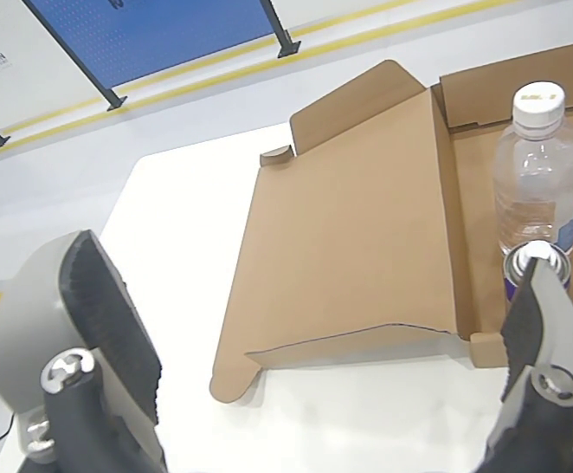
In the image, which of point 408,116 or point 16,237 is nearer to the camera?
point 408,116

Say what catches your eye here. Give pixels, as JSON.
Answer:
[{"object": "clear bottle", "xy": [538, 185]}, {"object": "small blue can", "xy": [517, 268]}]

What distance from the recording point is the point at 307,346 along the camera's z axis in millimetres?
344

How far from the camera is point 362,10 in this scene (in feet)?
7.780

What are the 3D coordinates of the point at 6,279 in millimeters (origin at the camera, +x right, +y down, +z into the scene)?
(-1577, 241, 2385)

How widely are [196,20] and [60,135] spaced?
1.515m

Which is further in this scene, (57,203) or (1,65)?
(1,65)

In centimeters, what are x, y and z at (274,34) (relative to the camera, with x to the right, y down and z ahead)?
(-7.2, -125.6, 256.5)

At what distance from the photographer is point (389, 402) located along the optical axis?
365 mm

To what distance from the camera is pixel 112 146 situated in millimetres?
2805

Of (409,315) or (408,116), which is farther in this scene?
(408,116)

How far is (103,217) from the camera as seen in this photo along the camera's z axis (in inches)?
91.91

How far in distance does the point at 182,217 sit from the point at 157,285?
0.115 metres

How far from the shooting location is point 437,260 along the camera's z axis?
35.2 cm

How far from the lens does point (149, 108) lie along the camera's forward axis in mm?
2917

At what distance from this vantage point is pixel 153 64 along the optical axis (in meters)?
2.961

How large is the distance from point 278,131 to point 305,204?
202 millimetres

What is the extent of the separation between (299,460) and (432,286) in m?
0.196
